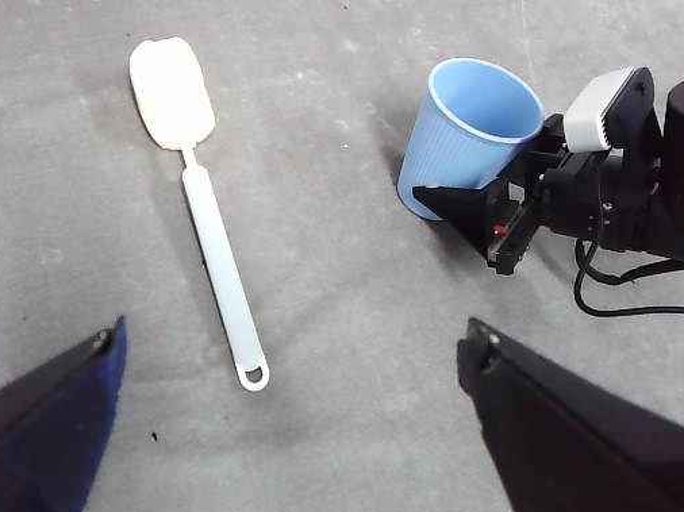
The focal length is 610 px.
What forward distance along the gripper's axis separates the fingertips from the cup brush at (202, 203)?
approximately 29.4 centimetres
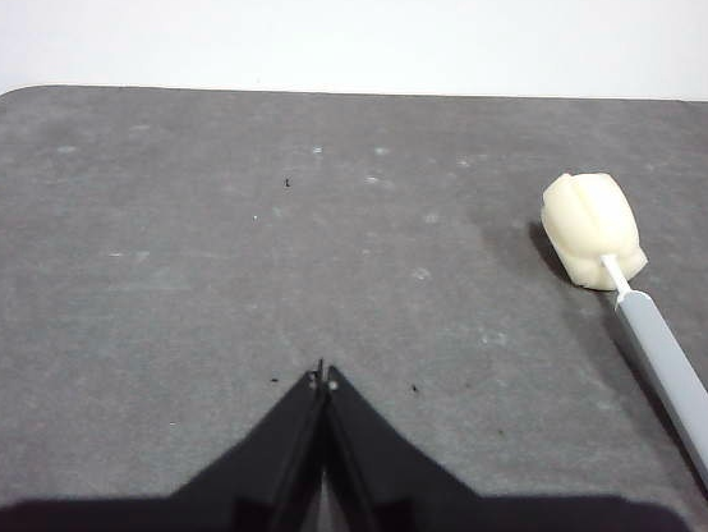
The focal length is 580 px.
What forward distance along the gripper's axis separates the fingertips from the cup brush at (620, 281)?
approximately 20.8 centimetres
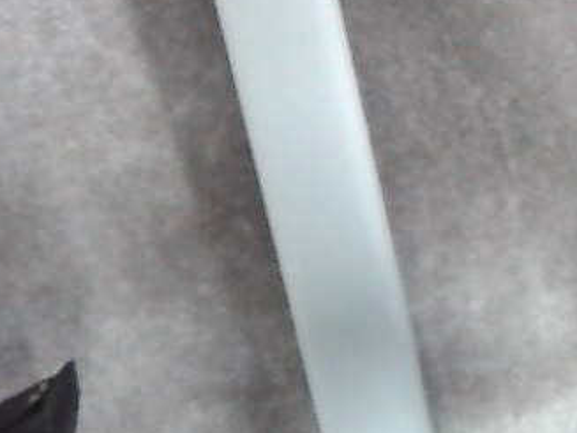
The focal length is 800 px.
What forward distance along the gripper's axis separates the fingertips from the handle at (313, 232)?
approximately 0.7 centimetres
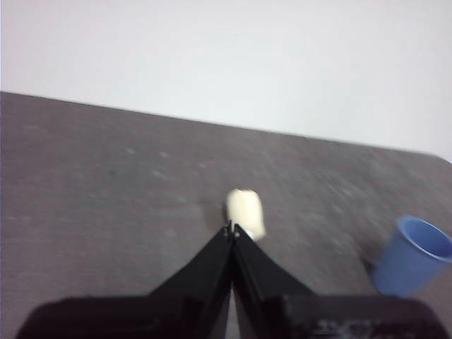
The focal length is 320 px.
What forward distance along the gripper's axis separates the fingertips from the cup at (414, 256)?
approximately 23.7 centimetres
